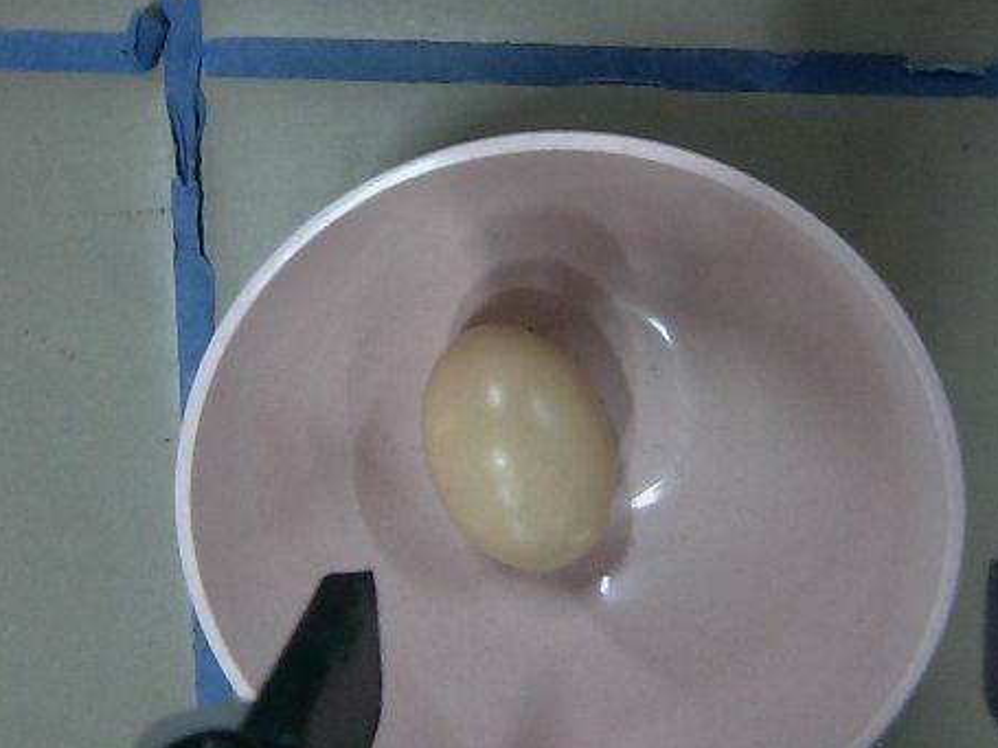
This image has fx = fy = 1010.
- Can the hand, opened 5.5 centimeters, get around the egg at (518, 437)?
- yes
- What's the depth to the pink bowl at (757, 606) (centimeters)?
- 23.3 centimeters
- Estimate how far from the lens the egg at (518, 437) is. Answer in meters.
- 0.223 meters
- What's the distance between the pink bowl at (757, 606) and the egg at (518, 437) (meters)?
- 0.069 meters
